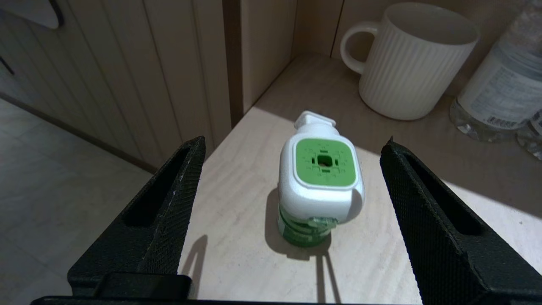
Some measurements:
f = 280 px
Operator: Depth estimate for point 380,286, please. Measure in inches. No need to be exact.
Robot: 8 in
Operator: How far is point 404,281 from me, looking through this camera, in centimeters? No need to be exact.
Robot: 20 cm
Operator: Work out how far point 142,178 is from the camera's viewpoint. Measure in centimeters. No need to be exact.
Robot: 114 cm
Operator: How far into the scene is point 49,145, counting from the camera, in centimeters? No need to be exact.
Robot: 122 cm
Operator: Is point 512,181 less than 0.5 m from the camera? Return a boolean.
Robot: true
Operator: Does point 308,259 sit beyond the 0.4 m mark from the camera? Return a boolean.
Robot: false
